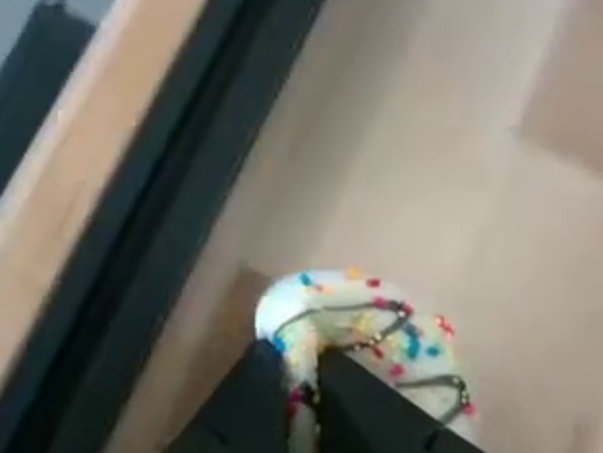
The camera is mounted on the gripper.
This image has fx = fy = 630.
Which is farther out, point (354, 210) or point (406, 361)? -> point (354, 210)
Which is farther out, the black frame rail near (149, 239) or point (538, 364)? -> point (538, 364)
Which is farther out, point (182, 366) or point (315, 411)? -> point (182, 366)
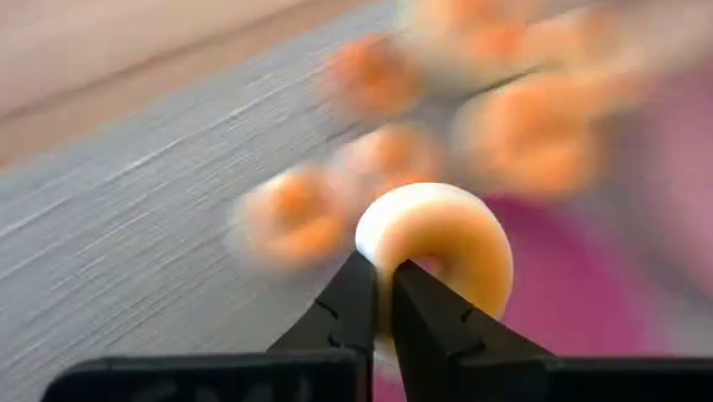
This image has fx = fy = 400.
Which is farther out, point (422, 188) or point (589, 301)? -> point (589, 301)
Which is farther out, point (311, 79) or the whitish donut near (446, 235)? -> point (311, 79)
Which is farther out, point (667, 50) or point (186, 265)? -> point (667, 50)
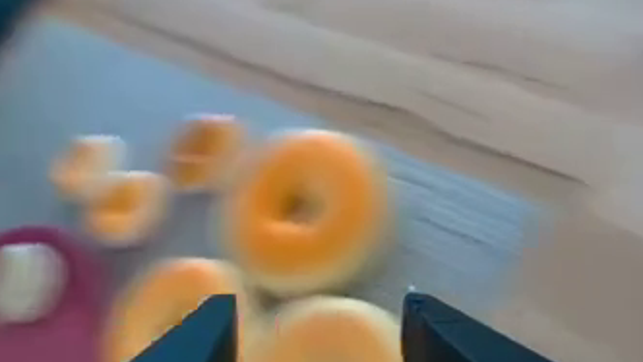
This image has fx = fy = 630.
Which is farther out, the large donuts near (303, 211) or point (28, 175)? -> point (28, 175)
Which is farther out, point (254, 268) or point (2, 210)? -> point (2, 210)
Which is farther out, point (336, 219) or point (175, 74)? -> point (175, 74)
